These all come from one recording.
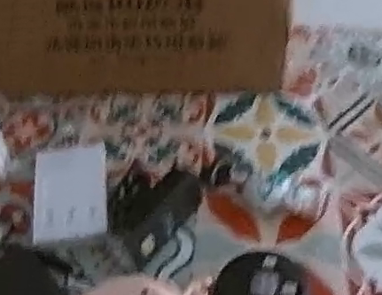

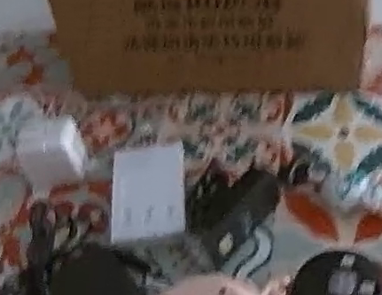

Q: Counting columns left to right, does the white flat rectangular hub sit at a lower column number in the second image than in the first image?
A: No
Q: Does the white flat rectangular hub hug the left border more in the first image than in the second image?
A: Yes
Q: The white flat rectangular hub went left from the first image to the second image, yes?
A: No
